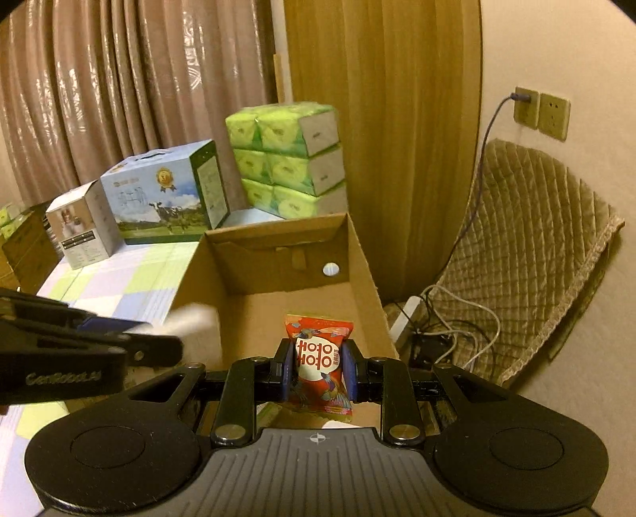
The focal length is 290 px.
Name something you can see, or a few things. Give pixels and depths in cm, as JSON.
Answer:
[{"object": "red snack packet", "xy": [319, 358], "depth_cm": 13.7}, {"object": "quilted chair", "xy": [529, 246], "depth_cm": 51.3}]

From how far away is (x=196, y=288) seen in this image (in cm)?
36.8

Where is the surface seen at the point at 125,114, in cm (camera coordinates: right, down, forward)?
(-98.7, -83.4, 113.9)

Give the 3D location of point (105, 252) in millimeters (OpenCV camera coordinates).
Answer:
(-542, -61, 630)

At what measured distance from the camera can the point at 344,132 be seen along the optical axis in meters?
0.654

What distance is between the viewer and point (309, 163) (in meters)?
0.527

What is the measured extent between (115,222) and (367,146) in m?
0.704

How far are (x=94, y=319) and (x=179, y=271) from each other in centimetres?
44.3

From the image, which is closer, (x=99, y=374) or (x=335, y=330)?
(x=99, y=374)

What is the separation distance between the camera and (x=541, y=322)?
0.472 m

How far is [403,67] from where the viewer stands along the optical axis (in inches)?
22.29

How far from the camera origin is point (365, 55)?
0.543m

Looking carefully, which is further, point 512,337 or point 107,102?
point 107,102

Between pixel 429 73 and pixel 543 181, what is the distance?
38.3 centimetres

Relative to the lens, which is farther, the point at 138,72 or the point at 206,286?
the point at 138,72

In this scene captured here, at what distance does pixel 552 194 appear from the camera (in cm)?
43.1

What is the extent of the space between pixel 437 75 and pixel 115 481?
842 millimetres

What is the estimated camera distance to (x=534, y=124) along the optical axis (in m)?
0.468
